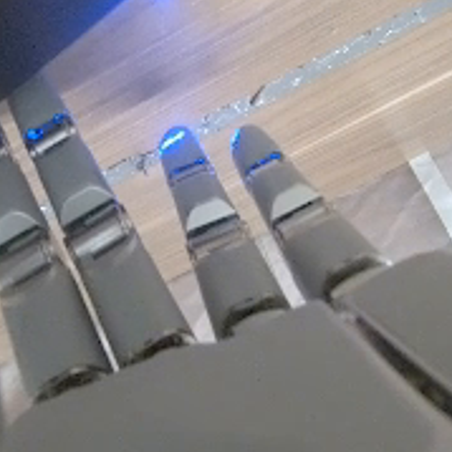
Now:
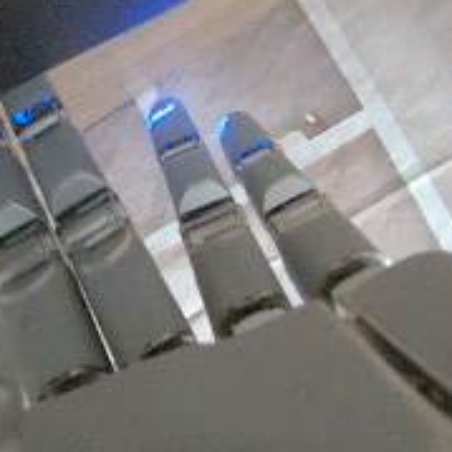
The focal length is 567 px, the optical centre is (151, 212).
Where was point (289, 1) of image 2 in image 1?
[402, 168]
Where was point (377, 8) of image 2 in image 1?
out of view
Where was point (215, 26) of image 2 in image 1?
[323, 193]
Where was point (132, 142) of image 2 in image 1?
hidden
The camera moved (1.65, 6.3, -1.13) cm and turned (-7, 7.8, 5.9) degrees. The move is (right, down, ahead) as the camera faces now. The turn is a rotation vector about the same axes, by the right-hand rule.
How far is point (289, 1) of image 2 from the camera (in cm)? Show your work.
Same point in image 1: (402, 168)
Lens distortion: small, but non-square pixels can throw off triangulation
Depth ~ 52.1 cm
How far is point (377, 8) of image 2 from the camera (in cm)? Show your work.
Same point in image 1: out of view, so can't triangulate
Depth ~ 50.6 cm
